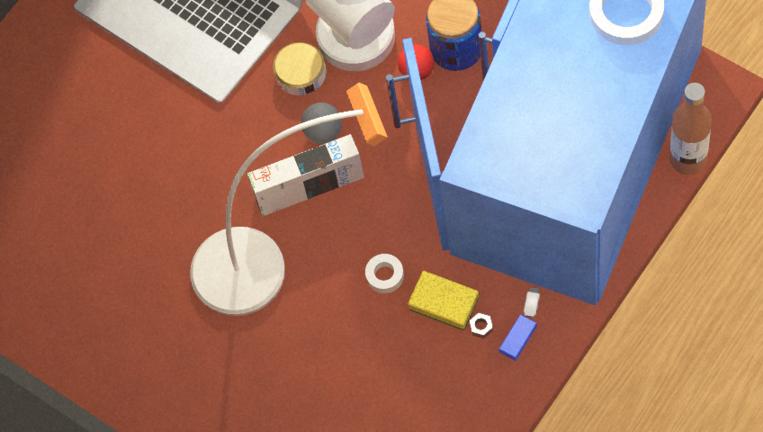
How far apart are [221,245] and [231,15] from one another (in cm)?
42.1

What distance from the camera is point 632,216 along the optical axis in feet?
11.537

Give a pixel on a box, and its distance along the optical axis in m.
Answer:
(306, 175), 3.521 m

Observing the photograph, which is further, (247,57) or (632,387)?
(632,387)

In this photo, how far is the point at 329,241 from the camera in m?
3.564

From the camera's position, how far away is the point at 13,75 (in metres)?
3.738

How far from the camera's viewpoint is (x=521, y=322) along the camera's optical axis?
11.361 feet

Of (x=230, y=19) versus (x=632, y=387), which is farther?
(x=632, y=387)

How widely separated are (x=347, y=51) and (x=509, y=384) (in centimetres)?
62.7

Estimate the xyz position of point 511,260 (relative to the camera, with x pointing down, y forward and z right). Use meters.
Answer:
(0.069, 3.454, 0.201)

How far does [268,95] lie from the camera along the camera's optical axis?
12.079 feet

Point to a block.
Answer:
[517,337]

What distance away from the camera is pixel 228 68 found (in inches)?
145.47

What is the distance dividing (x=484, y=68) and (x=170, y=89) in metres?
0.540

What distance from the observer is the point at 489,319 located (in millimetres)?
3468

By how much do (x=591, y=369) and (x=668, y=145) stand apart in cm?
86.0

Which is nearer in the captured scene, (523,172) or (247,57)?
(523,172)

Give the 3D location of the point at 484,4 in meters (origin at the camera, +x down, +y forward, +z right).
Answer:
(-0.351, 3.718, 0.171)

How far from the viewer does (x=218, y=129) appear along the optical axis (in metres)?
3.664
